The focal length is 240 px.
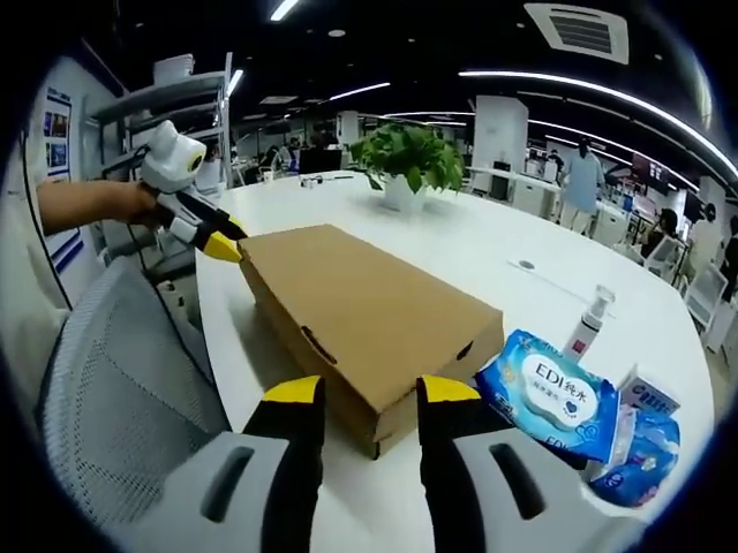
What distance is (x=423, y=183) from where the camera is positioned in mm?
680

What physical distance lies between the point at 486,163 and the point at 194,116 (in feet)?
18.794

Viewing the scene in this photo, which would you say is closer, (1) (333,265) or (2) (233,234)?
(1) (333,265)

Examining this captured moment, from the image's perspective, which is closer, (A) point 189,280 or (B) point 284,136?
(A) point 189,280

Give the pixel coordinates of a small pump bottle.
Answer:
[588, 316]

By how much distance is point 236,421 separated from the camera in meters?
0.181

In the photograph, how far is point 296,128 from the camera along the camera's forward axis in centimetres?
546.0

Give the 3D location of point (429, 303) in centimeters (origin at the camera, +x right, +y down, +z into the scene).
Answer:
(4.7, 2.5, 19.1)

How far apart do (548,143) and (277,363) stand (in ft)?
22.659

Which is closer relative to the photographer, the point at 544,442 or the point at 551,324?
the point at 544,442

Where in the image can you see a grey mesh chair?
(115, 392)

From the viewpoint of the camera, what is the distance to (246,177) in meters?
4.609

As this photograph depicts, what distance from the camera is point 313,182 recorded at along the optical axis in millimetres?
1160

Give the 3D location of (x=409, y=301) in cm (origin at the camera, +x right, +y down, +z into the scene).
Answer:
(3.2, 2.3, 19.3)

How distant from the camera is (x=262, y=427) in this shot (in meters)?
0.064

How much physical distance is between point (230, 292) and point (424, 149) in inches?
24.44

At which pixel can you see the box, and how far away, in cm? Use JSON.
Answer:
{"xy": [358, 301], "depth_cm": 18.9}

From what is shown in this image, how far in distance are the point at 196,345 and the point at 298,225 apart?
1.539ft

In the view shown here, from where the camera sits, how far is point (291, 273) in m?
0.219

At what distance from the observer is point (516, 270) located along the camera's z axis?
0.453 m
